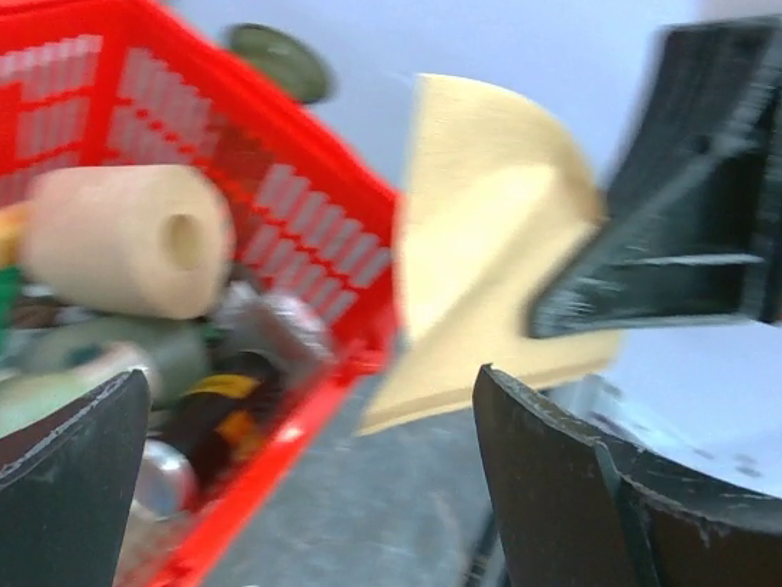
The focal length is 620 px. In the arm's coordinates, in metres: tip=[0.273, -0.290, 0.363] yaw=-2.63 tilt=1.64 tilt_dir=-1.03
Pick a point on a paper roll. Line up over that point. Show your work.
Paper roll: pixel (128, 228)
Spot straight below the gripper: (189, 559)
Error right in the picture ≈ -0.059 m
Error up in the picture ≈ 0.224 m
Picture right, in the arm's axes = (cos(yaw), sin(yaw)) = (cos(-2.63), sin(-2.63)) = (-0.872, -0.490)
Picture up, in the arm's axes = (-sin(yaw), cos(yaw)) = (0.490, -0.872)
Move = error right × picture right + error up × picture up = -0.059 × (-0.872, -0.490) + 0.224 × (0.490, -0.872) = (0.161, -0.166) m
Goal = tip + move = (0.273, -0.290) + (0.161, -0.166) = (0.434, -0.456) m
Length of the move = √(0.161² + (-0.166)²) = 0.231 m
Lined up already (within 0.02 m)? 0.231 ≥ 0.02, so no
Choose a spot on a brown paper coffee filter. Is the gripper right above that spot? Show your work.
Brown paper coffee filter: pixel (500, 210)
Spot straight below the gripper: (189, 559)
Error right in the picture ≈ 0.049 m
Error up in the picture ≈ 0.059 m
Picture right, in the arm's axes = (cos(yaw), sin(yaw)) = (cos(-2.63), sin(-2.63)) = (-0.872, -0.490)
Picture up, in the arm's axes = (-sin(yaw), cos(yaw)) = (0.490, -0.872)
Move = error right × picture right + error up × picture up = 0.049 × (-0.872, -0.490) + 0.059 × (0.490, -0.872) = (-0.014, -0.075) m
Goal = tip + move = (0.273, -0.290) + (-0.014, -0.075) = (0.259, -0.365) m
Length of the move = √((-0.014)² + (-0.075)²) = 0.076 m
Lined up (within 0.02 m)? 0.076 ≥ 0.02, so no
